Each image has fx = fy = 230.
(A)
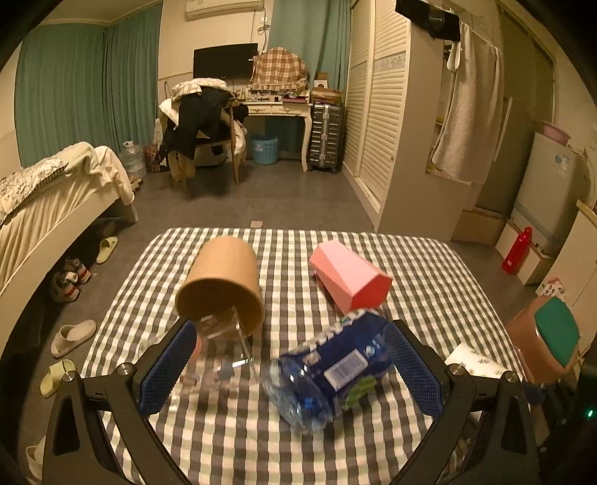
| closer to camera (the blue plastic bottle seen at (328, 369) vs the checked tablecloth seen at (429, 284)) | The blue plastic bottle. |
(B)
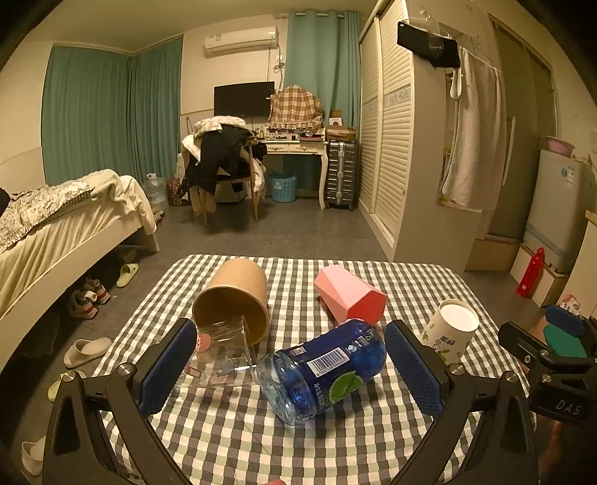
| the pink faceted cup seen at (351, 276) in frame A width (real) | 60 millimeters. |
